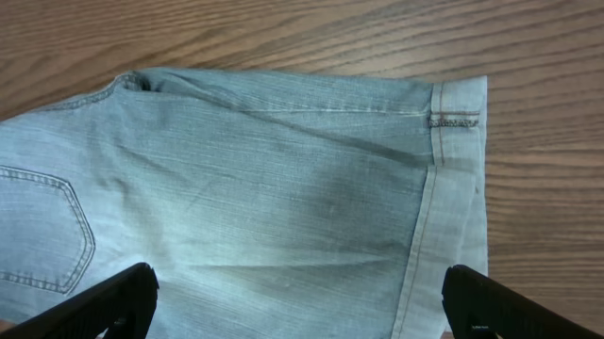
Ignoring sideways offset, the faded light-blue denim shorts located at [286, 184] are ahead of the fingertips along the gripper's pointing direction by six inches.
